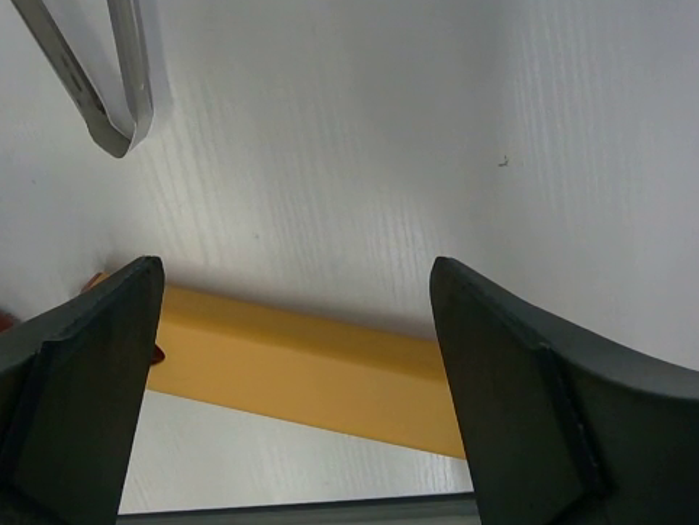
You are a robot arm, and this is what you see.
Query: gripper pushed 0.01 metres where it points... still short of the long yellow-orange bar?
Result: yep
